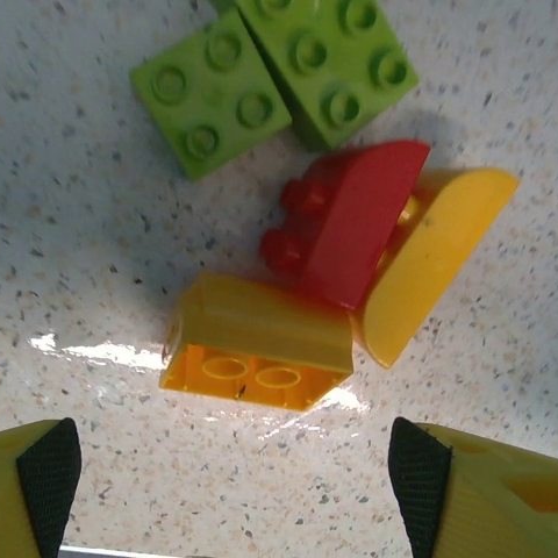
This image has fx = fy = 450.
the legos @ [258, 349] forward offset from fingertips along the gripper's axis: 2.8 centimetres
